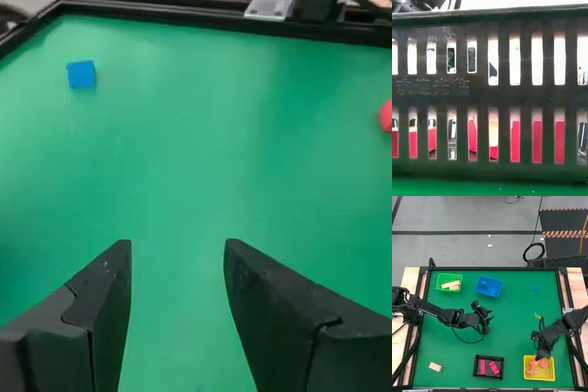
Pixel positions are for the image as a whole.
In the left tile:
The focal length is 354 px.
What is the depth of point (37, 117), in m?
0.364
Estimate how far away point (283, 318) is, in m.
0.069
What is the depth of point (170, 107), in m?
0.354
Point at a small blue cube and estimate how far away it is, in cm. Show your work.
Pixel: (80, 74)
Edge pixels: (67, 76), (95, 73)
Size in pixels = √((95 - 67)² + (76 - 73)²) = 28 px
Real size ≈ 3.1 cm
Depth = focal length · real size / size in pixels = 354 · 3.1 / 28 = 39.2 cm
